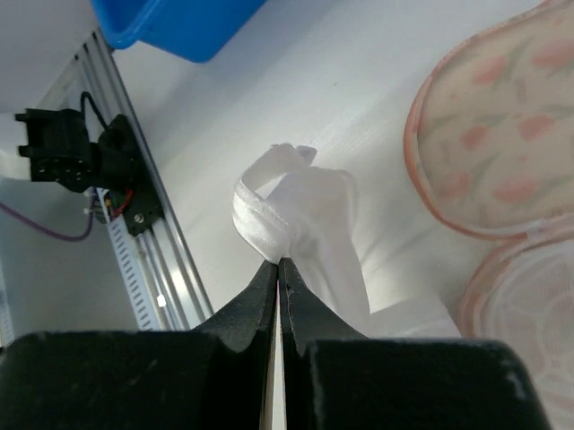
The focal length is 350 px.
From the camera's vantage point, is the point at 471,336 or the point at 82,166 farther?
the point at 82,166

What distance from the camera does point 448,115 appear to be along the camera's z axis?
0.32 meters

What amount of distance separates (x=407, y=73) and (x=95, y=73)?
1.805ft

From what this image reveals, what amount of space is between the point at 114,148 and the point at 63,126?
120 millimetres

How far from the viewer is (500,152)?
29.5cm

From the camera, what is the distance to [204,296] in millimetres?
446

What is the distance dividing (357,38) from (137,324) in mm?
466

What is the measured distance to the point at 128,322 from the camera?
50.8 cm

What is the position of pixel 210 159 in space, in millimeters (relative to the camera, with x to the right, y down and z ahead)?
(-101, -78, 462)

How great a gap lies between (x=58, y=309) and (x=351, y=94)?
0.59m

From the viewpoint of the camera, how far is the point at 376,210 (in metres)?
0.34

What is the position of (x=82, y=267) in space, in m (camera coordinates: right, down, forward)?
(-0.340, 0.082, 0.580)

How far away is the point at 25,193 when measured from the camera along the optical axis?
0.71 meters

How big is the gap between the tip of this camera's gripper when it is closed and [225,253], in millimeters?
296

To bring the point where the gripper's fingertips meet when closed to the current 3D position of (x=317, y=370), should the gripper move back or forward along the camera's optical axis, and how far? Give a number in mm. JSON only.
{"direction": "back", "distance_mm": 117}

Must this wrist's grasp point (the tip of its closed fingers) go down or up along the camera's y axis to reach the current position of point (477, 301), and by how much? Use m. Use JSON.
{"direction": "down", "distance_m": 0.046}

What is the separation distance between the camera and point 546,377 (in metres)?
0.26

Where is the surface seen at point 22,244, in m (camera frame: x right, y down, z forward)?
(-0.525, 0.052, 0.691)

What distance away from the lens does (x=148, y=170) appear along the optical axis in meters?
0.52

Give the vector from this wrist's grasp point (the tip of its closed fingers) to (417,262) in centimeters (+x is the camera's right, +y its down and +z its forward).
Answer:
(12.3, 2.0, 17.1)

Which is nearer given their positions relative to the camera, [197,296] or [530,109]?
[530,109]

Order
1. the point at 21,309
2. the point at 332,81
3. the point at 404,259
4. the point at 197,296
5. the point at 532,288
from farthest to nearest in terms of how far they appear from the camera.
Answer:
the point at 21,309 > the point at 197,296 > the point at 332,81 > the point at 404,259 > the point at 532,288

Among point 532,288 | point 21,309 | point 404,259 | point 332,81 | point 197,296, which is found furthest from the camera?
point 21,309

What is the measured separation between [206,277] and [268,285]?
354 mm

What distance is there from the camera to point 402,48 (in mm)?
346

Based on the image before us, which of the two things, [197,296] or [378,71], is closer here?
[378,71]

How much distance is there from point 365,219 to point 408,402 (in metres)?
0.33
